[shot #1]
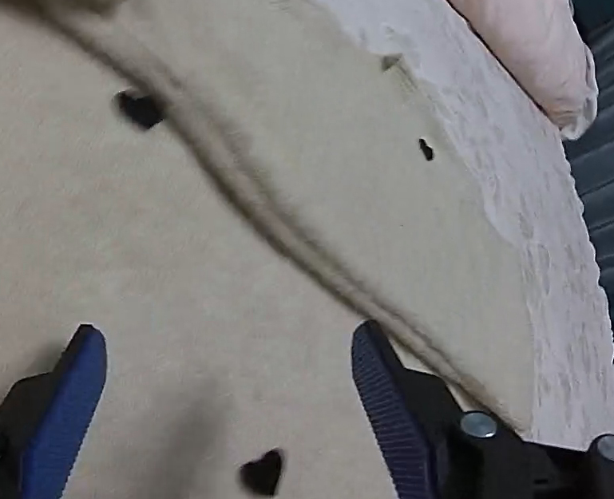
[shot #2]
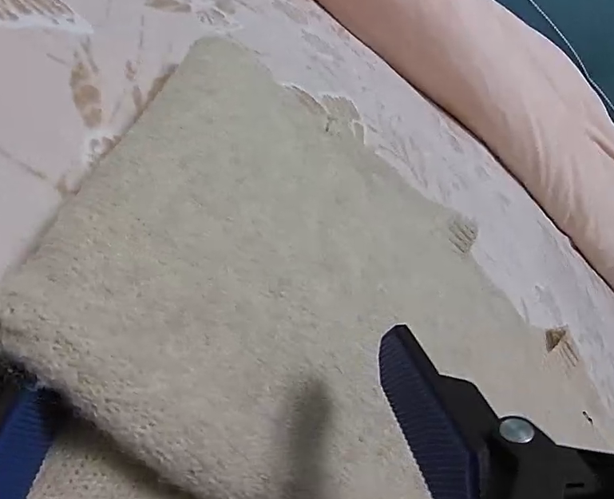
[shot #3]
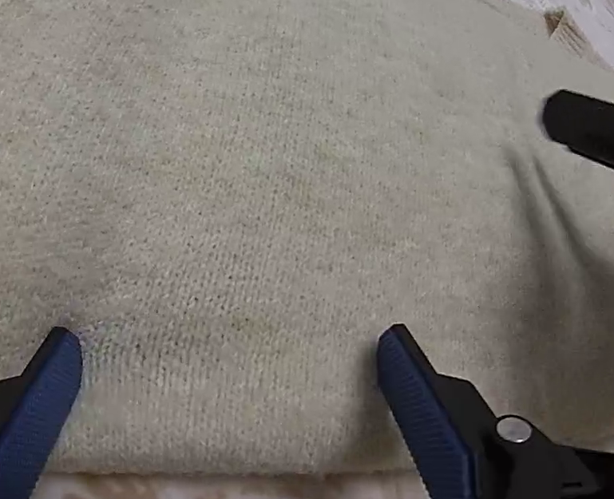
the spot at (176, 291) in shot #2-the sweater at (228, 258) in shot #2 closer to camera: spot at (176, 291) in shot #2
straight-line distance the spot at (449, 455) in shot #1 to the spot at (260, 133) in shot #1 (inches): 7.3
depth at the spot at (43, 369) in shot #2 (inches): 3.4
